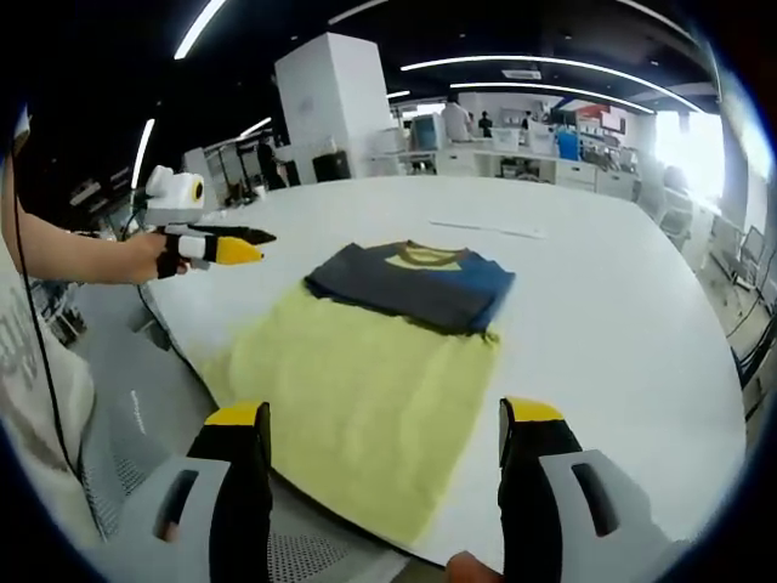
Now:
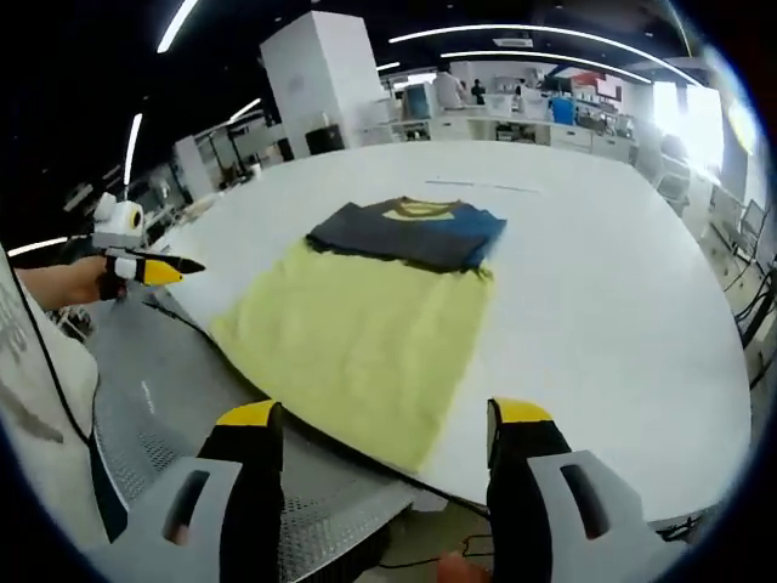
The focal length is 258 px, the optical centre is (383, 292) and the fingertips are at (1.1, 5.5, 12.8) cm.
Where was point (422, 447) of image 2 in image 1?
[418, 522]
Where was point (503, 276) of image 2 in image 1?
[510, 339]
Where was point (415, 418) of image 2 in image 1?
[412, 491]
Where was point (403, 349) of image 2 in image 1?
[403, 418]
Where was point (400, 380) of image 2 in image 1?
[398, 450]
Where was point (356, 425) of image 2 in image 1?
[350, 494]
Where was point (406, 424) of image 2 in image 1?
[402, 497]
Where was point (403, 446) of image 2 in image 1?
[398, 519]
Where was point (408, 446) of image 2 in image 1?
[403, 520]
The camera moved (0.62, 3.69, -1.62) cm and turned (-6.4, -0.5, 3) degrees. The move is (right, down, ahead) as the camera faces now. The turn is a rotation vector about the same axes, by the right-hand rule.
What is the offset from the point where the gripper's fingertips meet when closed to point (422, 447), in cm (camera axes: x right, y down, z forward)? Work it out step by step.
Match in image 1: (418, 522)
Lens distortion: too large to triangulate
Estimated depth ≈ 17.2 cm
Right of the camera ≈ 3.0 cm
Down from the camera ≈ 12.0 cm
From the fingertips = (right, down, depth) − fingertips = (3.0, 12.0, 17.2) − (1.1, 5.5, 12.8) = (1.9, 6.5, 4.4) cm
Between the fingers? no
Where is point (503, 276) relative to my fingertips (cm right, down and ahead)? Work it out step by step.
Match in image 1: (510, 339)
Lens distortion: too large to triangulate
Estimated depth ≈ 29.8 cm
Right of the camera ≈ 15.0 cm
Down from the camera ≈ -2.0 cm
From the fingertips = (right, down, depth) − fingertips = (15.0, -2.0, 29.8) − (1.1, 5.5, 12.8) = (13.9, -7.5, 17.0) cm
Between the fingers? no
